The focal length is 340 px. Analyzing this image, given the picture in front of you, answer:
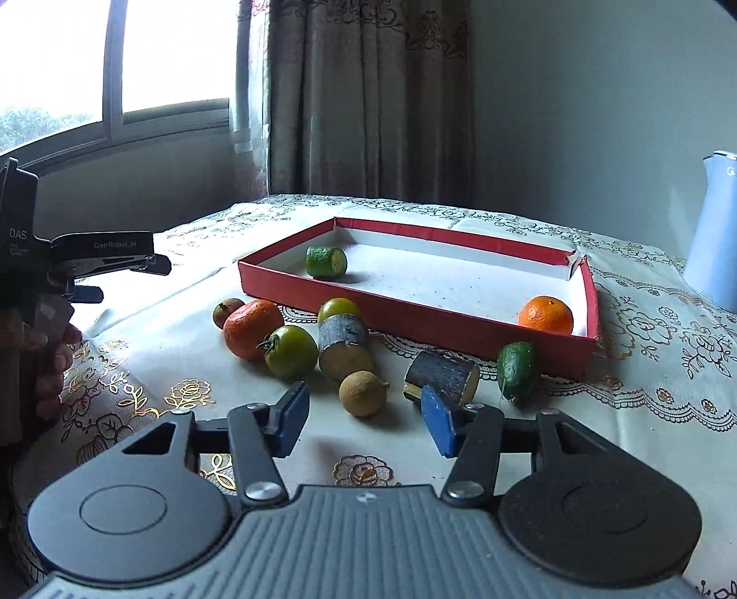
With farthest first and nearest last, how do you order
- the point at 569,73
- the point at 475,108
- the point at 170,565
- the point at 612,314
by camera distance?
the point at 475,108 → the point at 569,73 → the point at 612,314 → the point at 170,565

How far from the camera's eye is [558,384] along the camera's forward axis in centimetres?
20.3

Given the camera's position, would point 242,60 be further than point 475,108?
No

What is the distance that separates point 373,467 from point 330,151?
0.88m

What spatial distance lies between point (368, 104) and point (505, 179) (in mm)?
590

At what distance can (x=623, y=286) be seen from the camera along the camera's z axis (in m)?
0.34

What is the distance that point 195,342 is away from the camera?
0.24 metres

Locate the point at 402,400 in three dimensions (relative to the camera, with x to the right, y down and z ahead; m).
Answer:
(0.022, 0.054, 0.196)

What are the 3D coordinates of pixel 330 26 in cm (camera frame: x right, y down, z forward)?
(-9.5, -74.9, 69.1)

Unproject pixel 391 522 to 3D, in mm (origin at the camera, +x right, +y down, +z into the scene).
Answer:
(4, 36, 49)

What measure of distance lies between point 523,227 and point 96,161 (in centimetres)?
104.2

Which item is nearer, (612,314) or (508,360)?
(508,360)

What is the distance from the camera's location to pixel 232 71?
74.0 centimetres

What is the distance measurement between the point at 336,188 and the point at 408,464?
88.2 cm

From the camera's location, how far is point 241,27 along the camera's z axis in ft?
2.18

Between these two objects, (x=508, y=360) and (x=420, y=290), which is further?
(x=420, y=290)

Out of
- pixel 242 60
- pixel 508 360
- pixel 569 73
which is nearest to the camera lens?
pixel 508 360

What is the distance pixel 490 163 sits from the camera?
3.845 feet

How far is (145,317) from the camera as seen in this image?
11.06 inches

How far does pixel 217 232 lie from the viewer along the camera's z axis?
51.4 centimetres

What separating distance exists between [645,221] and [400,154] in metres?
0.81

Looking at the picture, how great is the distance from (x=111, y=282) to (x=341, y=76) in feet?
2.60

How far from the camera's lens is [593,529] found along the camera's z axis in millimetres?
38
